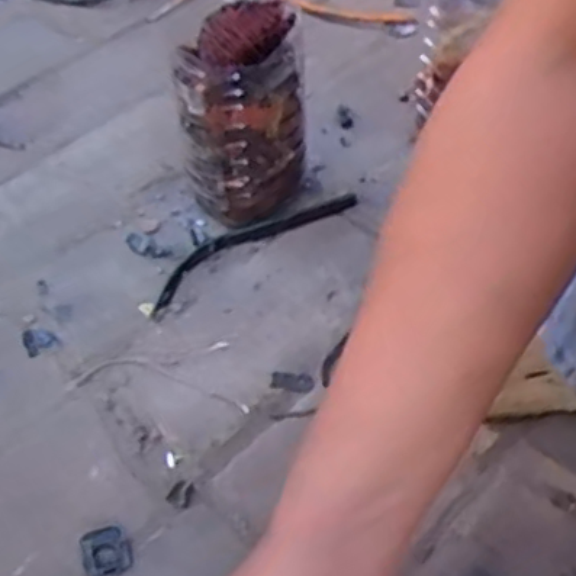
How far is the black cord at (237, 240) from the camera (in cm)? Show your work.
Edges: (153, 307), (355, 194)
Actual size ~ 18.3 cm
Apparent size = sqrt((355 - 153)**2 + (307 - 194)**2) = 231 px
Focal length ~ 810 px
Depth = focal length * actual size / apparent size = 810 * 18.3 / 231 = 64.2 cm
